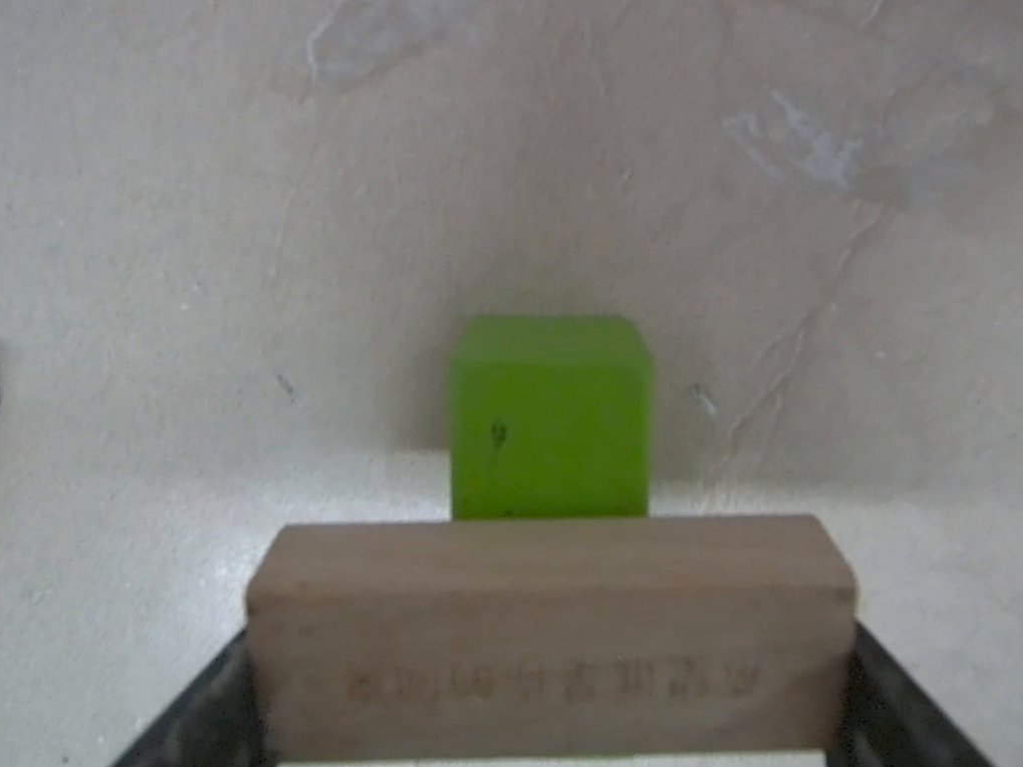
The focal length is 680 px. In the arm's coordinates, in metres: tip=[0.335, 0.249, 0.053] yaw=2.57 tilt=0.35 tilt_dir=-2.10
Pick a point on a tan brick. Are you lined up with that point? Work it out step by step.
Tan brick: pixel (550, 635)
Where the gripper would land: (544, 670)
Gap right in the image ≈ 0.001 m
Gap up in the image ≈ 0.014 m
Image right, in the arm's axes = (cos(yaw), sin(yaw)) = (cos(2.57), sin(2.57)) = (-0.841, 0.541)
Image up, in the arm's axes = (-sin(yaw), cos(yaw)) = (-0.541, -0.841)
Move = gap right * image right + gap up * image up = 0.001 * (-0.841, 0.541) + 0.014 * (-0.541, -0.841) = (-0.008, -0.011) m
New position = tip + move = (0.335, 0.249) + (-0.008, -0.011) = (0.327, 0.238) m
Distance to move = sqrt((-0.008)^2 + (-0.011)^2) = 0.014 m
Lined up (within 0.02 m)? 0.014 < 0.02, so yes
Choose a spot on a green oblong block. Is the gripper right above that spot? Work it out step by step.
Green oblong block: pixel (550, 422)
Where the gripper would land: (544, 670)
Gap right in the image ≈ 0.001 m
Gap up in the image ≈ 0.032 m
Image right, in the arm's axes = (cos(yaw), sin(yaw)) = (cos(2.57), sin(2.57)) = (-0.841, 0.541)
Image up, in the arm's axes = (-sin(yaw), cos(yaw)) = (-0.541, -0.841)
Move = gap right * image right + gap up * image up = 0.001 * (-0.841, 0.541) + 0.032 * (-0.541, -0.841) = (-0.018, -0.026) m
New position = tip + move = (0.335, 0.249) + (-0.018, -0.026) = (0.317, 0.223) m
Distance to move = sqrt((-0.018)^2 + (-0.026)^2) = 0.032 m
Lined up (within 0.02 m)? 0.032 >= 0.02, so no
